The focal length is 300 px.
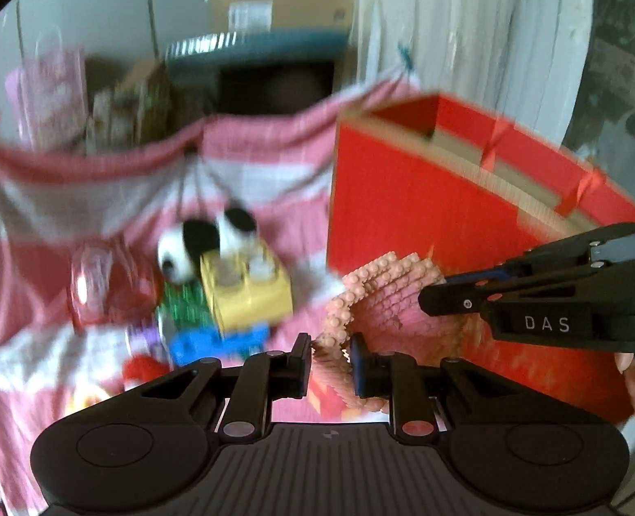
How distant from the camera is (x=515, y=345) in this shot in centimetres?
29.5

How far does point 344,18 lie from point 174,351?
2.304ft

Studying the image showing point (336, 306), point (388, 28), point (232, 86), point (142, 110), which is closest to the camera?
point (336, 306)

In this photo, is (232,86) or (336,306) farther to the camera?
(232,86)

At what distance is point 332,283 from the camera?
470 millimetres

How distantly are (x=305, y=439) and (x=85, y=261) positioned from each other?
0.400m

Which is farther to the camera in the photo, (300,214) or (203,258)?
(300,214)

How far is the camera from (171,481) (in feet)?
0.130

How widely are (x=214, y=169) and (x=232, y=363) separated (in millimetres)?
361

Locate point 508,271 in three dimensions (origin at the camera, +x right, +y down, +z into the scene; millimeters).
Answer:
(125, 8, 172)

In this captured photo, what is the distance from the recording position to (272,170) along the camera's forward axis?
58.3 cm

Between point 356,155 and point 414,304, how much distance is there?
0.685ft

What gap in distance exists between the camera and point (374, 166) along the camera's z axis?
31.4 cm

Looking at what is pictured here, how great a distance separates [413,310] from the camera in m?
0.168

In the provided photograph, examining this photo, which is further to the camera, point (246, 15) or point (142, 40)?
point (142, 40)

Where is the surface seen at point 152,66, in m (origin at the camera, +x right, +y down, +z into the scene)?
(-0.381, -0.439, 0.521)

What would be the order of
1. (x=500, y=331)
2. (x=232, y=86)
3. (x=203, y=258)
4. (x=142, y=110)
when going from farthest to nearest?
(x=232, y=86), (x=142, y=110), (x=203, y=258), (x=500, y=331)

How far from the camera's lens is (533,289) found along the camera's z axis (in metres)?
0.100

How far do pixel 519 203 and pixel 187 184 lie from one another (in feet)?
1.673

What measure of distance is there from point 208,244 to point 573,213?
589 mm

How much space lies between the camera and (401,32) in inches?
18.34

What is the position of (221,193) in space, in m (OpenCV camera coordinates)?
(-0.178, -0.119, 0.537)

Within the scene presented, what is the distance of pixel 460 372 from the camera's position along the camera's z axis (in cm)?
8.0
